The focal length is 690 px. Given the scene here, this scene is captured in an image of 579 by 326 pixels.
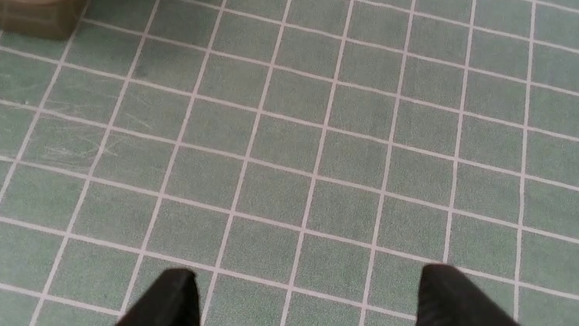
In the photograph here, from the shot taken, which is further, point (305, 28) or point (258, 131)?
point (305, 28)

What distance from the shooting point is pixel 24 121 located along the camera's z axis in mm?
475

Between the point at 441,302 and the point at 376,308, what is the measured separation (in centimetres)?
35.7

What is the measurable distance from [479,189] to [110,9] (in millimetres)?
303

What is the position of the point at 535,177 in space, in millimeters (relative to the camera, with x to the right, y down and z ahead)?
(178, 10, 504)

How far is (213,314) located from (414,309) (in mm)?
129

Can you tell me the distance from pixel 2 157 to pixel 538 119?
1.263ft

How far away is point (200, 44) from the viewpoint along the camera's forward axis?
0.519 m

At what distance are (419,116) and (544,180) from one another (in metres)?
0.100

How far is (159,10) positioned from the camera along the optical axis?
0.527m

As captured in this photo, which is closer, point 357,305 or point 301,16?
point 357,305

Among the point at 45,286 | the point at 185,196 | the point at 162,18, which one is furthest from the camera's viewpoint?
the point at 162,18

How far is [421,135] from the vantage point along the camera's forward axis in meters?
0.508

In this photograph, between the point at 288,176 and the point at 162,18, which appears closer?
the point at 288,176

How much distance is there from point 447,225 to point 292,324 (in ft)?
0.421

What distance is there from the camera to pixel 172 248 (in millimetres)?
451

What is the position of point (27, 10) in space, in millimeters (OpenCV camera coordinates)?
(-172, -100, 454)

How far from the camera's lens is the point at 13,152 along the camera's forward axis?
0.465m

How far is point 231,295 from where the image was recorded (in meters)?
0.443

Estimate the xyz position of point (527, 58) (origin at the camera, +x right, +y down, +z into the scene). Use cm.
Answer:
(18.8, -8.3, 54.8)

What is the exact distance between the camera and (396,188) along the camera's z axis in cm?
48.8

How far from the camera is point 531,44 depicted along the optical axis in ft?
1.821

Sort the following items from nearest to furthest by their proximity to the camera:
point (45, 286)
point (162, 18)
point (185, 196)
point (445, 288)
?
point (445, 288) → point (45, 286) → point (185, 196) → point (162, 18)
